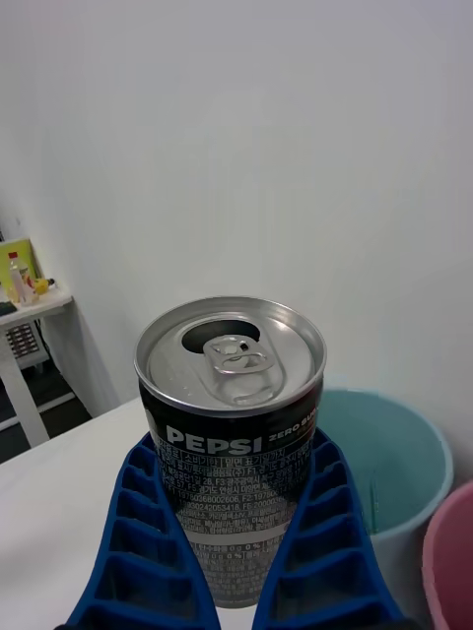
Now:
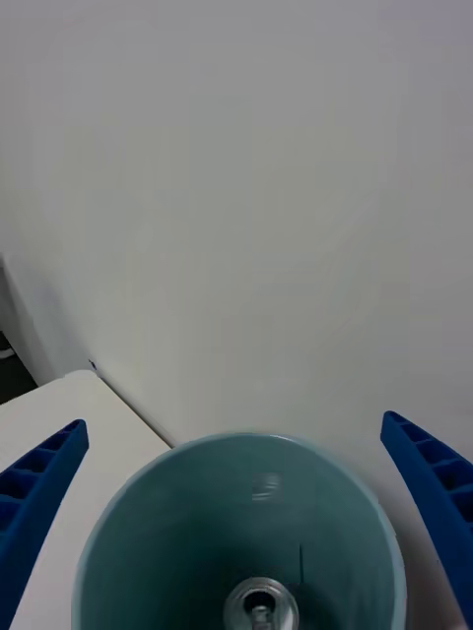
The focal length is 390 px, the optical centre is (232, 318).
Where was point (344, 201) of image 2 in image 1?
[386, 207]
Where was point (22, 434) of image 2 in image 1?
[112, 441]
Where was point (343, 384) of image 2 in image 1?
[395, 343]
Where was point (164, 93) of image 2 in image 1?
[248, 150]
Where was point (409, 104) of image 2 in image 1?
[422, 142]
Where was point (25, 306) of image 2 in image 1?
[95, 343]
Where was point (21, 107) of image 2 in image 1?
[117, 172]
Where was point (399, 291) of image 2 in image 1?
[429, 262]
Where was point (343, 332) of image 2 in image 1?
[392, 301]
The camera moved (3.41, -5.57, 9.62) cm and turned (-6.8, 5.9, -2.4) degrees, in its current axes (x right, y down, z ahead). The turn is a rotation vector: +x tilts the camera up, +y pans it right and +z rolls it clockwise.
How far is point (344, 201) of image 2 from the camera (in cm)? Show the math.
In image 1: (386, 207)
Lens distortion: small
Corrected for the turn = (386, 207) rotated by (6.8, -5.9, 2.4) degrees = (352, 166)
Disparity in y = 166 − 201 = -35 px
Pixels from centre = 166 − 318 = -152 px
Depth = (focal length × move down − pixels from centre × move ahead) ÷ disparity = (390 × (-5.57) − (-152) × 9.62) ÷ (-35) = (-2172.3 − (-1462.24)) ÷ (-35) = -710.06 ÷ (-35) = 20.3 cm
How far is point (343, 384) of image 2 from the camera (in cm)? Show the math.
In image 1: (395, 343)
Lens distortion: small
Corrected for the turn = (395, 343) rotated by (6.8, -5.9, 2.4) degrees = (349, 302)
Disparity in y = 302 − 384 = -82 px
Pixels from centre = 302 − 318 = -16 px
Depth = (focal length × move down − pixels from centre × move ahead) ÷ disparity = (390 × (-5.57) − (-16) × 9.62) ÷ (-82) = (-2172.3 − (-153.92)) ÷ (-82) = -2018.38 ÷ (-82) = 24.6 cm
